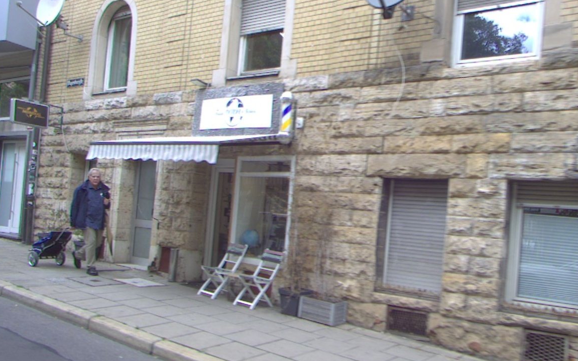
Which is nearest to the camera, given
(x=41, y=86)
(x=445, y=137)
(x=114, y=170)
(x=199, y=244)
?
(x=445, y=137)

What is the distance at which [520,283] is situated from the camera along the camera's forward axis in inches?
225

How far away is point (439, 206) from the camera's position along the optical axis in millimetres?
6452

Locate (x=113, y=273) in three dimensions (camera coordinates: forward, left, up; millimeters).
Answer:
(9373, 3101, -1625)

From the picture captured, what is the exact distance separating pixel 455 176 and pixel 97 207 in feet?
20.5

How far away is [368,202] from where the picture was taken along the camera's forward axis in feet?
22.2

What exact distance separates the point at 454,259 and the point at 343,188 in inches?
76.2

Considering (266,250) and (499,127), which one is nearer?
(499,127)

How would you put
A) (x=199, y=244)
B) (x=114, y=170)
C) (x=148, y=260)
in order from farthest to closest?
1. (x=114, y=170)
2. (x=148, y=260)
3. (x=199, y=244)

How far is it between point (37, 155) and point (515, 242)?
433 inches

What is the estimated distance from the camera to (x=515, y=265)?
5753mm

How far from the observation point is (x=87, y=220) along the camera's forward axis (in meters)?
9.09

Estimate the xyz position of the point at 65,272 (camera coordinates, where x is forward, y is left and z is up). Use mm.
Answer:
(9133, 3794, -1550)

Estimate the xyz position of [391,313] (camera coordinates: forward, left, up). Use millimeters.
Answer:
(6397, -1374, -1707)

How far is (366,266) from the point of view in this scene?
21.9ft

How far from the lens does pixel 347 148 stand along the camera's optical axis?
23.2ft

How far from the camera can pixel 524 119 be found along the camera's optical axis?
5.54 metres

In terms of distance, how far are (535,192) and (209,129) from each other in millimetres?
5446

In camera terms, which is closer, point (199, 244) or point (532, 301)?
point (532, 301)

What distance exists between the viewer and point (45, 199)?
12.2m

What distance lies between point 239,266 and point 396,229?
2.77 m

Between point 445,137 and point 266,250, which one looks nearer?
point 445,137

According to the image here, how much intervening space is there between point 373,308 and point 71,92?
8.85 m
